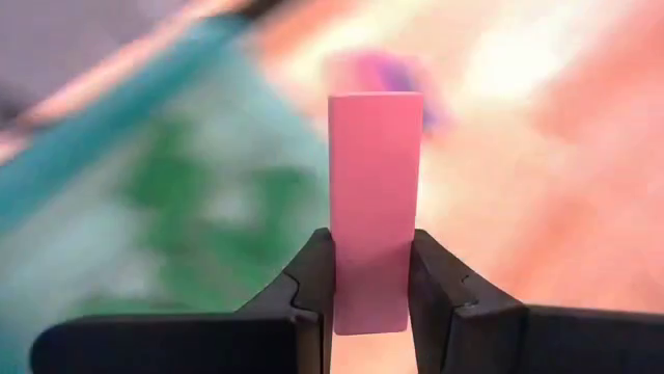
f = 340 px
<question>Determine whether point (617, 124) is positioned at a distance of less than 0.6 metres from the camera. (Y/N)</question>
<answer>Y.</answer>
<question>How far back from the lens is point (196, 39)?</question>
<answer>About 0.231 metres.</answer>
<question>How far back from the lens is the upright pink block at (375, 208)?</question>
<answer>About 0.091 metres.</answer>
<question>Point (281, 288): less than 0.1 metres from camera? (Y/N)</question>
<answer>Y.</answer>
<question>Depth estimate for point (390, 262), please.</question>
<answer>About 0.095 metres.</answer>
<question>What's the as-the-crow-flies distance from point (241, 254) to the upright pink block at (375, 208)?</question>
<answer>About 0.197 metres.</answer>
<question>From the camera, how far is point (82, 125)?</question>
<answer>About 0.216 metres.</answer>
